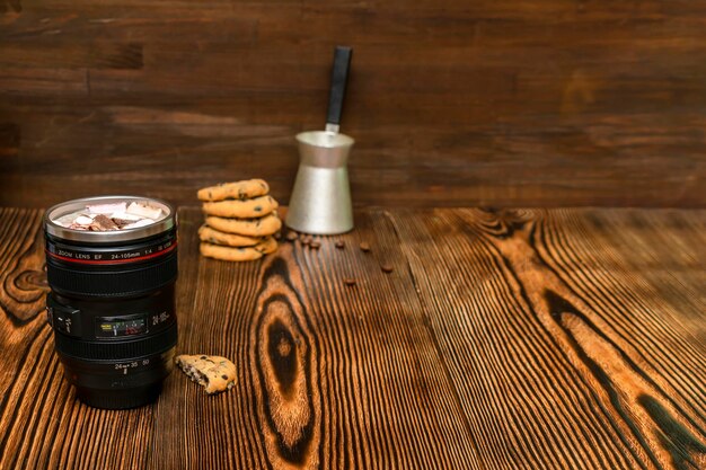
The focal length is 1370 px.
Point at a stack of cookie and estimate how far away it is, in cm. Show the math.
Position in the image: (238, 221)
Edges: (224, 259), (254, 179)
Apparent span = sqrt((254 - 224)^2 + (259 - 179)^2) = 85 px
Physical span ≈ 7.3 cm
Distance from the camera = focal length * physical span / apparent span = 1370 * 7.3 / 85 = 117.7 cm
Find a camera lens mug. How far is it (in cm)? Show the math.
Position in the image: (112, 302)
Edges: (105, 196), (121, 408)
Apparent span = sqrt((121 - 105)^2 + (408 - 196)^2) = 213 px
Physical span ≈ 14.1 cm
Distance from the camera = focal length * physical span / apparent span = 1370 * 14.1 / 213 = 90.7 cm
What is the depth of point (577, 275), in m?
1.175
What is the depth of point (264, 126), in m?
1.294
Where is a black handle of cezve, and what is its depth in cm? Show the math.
Position in the image: (338, 83)
Edges: (332, 123), (344, 46)
Apparent span = sqrt((344 - 332)^2 + (123 - 46)^2) = 78 px
Physical span ≈ 7.2 cm
Distance from the camera = focal length * physical span / apparent span = 1370 * 7.2 / 78 = 126.5 cm
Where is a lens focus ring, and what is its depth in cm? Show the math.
Position in the image: (112, 278)
Edges: (49, 283), (176, 275)
Apparent span = sqrt((176 - 49)^2 + (283 - 275)^2) = 127 px
Physical span ≈ 8.3 cm
Distance from the camera = focal length * physical span / apparent span = 1370 * 8.3 / 127 = 89.5 cm
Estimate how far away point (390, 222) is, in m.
1.295
